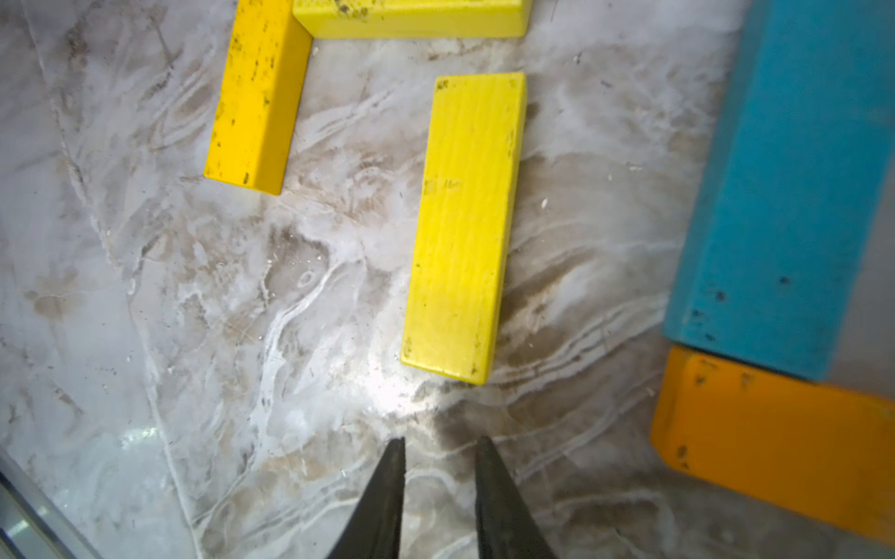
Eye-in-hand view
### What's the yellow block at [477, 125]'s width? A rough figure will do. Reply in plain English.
To grasp the yellow block at [477, 125], the gripper must open about 3 centimetres.

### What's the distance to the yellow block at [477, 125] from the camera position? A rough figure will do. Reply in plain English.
In camera coordinates, the yellow block at [477, 125] has a depth of 10 centimetres.

